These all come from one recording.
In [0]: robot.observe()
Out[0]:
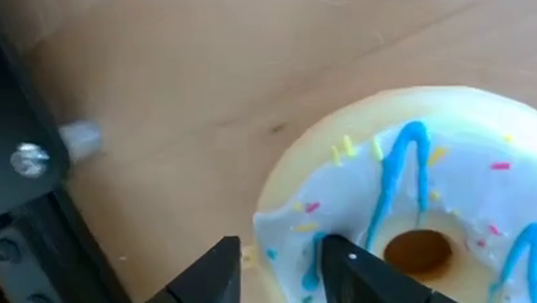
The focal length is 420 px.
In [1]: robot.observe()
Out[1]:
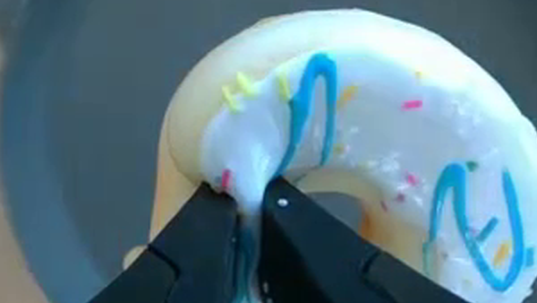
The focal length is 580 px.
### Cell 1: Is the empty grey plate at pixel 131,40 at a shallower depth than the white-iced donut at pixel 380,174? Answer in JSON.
{"answer": false}

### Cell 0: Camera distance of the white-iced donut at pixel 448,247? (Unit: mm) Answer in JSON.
{"answer_mm": 115}

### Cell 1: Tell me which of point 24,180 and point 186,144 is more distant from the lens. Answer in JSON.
{"answer": "point 24,180"}

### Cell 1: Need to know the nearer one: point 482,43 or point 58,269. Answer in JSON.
{"answer": "point 58,269"}

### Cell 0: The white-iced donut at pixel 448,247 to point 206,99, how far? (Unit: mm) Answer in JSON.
{"answer_mm": 78}

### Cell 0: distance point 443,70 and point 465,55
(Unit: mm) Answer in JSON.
{"answer_mm": 6}

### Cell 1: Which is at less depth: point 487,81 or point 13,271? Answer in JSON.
{"answer": "point 487,81"}

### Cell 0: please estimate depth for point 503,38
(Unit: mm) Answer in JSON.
{"answer_mm": 109}

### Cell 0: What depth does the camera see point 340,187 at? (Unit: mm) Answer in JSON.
{"answer_mm": 103}

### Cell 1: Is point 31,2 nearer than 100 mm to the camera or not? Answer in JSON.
{"answer": false}

